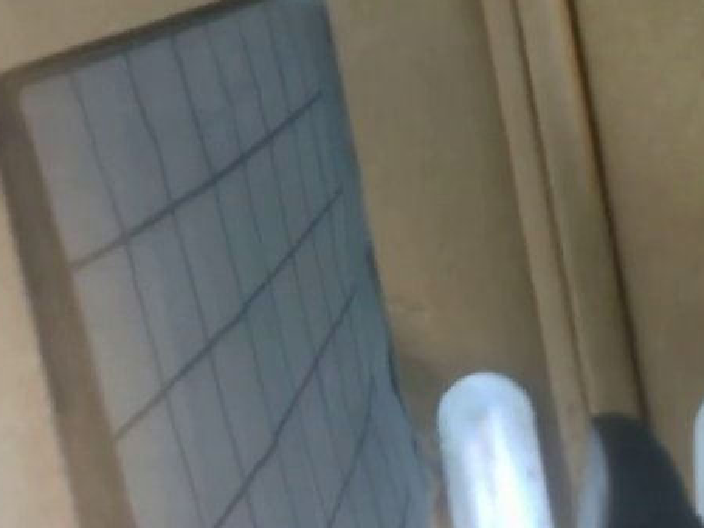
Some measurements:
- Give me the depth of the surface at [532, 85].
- Around 5.7 inches
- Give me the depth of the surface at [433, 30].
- Around 6.0 inches
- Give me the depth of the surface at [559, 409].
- Around 5.9 inches
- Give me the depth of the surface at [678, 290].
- Around 5.4 inches
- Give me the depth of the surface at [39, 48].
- Around 7.3 inches
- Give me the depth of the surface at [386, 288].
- Around 6.3 inches
